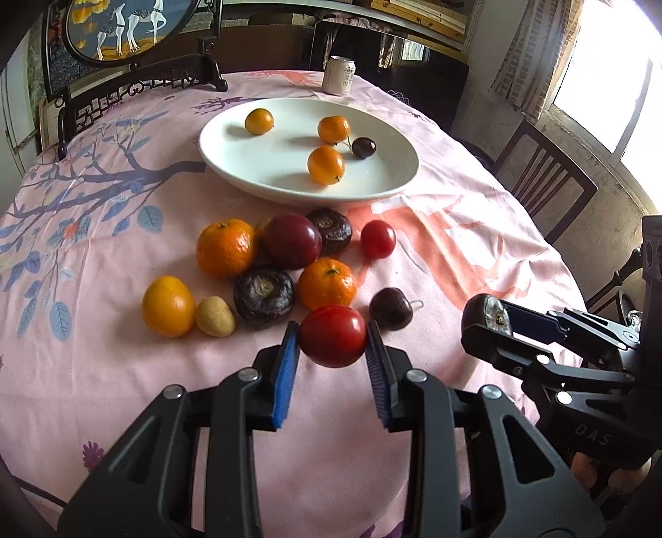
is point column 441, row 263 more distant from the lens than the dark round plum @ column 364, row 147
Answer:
No.
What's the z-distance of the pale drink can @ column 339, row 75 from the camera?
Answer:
It's roughly 0.439 meters from the lens.
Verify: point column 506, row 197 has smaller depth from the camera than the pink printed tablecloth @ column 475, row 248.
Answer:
No.
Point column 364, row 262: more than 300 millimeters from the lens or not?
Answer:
No.
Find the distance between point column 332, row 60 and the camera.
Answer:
I'd estimate 0.422 meters.
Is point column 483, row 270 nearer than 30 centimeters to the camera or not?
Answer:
Yes.
